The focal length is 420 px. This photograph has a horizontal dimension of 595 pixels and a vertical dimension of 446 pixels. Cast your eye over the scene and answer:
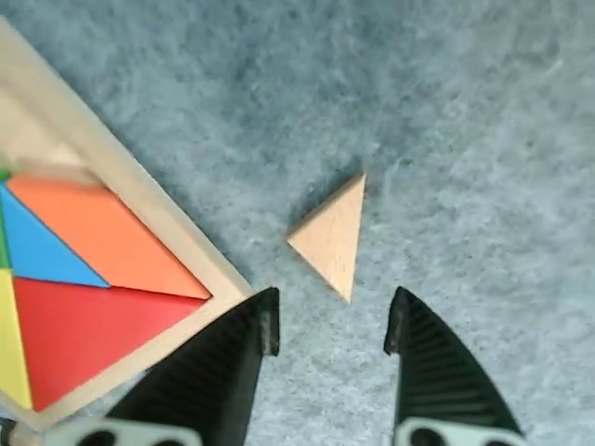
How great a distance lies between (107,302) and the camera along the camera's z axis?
0.152 metres

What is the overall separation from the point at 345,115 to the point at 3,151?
0.113 m

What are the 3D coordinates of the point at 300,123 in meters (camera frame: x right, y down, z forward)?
(-0.002, -0.033, 0.136)

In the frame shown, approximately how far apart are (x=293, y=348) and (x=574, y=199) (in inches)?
4.64

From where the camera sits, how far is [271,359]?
175mm

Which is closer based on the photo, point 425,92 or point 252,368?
point 252,368

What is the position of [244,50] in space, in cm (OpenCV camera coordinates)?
(-1.9, -5.2, 12.7)

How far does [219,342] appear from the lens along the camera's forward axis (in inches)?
3.91

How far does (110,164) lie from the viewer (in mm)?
134

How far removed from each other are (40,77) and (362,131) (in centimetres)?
9.9

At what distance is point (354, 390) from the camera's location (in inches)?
7.13

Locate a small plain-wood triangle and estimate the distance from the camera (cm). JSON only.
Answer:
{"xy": [333, 234], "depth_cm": 14.1}

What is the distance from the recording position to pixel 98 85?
0.433ft

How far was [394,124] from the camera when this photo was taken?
13.5cm

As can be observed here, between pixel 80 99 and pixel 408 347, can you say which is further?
pixel 80 99

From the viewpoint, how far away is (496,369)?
17.4 cm

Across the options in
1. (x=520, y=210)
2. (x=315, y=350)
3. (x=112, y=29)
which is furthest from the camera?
(x=315, y=350)

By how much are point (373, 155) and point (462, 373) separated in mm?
74
